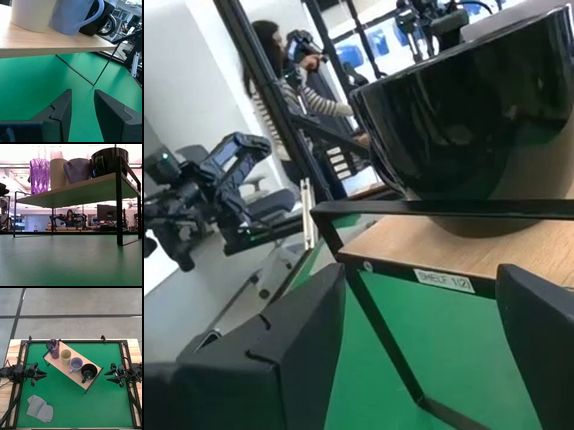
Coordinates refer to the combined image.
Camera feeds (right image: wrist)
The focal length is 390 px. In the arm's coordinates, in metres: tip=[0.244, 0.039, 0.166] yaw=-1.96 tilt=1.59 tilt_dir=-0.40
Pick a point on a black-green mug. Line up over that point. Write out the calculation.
Black-green mug: at (493, 107)
Going straight down, the gripper lands at: (470, 373)
Gap right in the picture ≈ 0.042 m
Gap up in the picture ≈ 0.058 m
Picture right, in the arm's axes = (cos(yaw), sin(yaw)) = (cos(-1.96), sin(-1.96)) = (-0.379, -0.925)
Picture up, in the arm's axes = (-sin(yaw), cos(yaw)) = (0.925, -0.379)
Move = gap right × picture right + gap up × picture up = 0.042 × (-0.379, -0.925) + 0.058 × (0.925, -0.379) = (0.038, -0.061) m
New position = tip + move = (0.244, 0.039) + (0.038, -0.061) = (0.282, -0.022) m
Distance to move = √(0.038² + (-0.061)²) = 0.072 m
Lined up before the move (within 0.02 m)? 0.072 ≥ 0.02, so no
